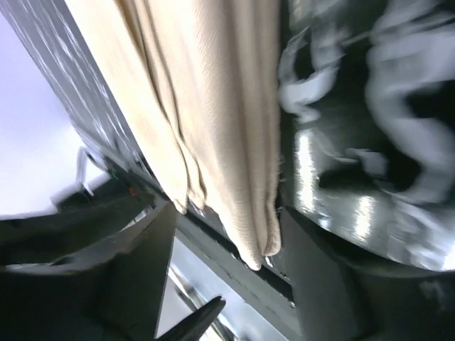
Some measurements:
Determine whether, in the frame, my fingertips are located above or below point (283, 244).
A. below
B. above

B. above

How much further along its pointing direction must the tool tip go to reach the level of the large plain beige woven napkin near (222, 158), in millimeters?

21 mm

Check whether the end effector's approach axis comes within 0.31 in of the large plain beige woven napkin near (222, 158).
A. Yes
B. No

B. No

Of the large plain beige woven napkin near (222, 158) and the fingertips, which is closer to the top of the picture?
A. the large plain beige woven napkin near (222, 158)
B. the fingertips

A. the large plain beige woven napkin near (222, 158)

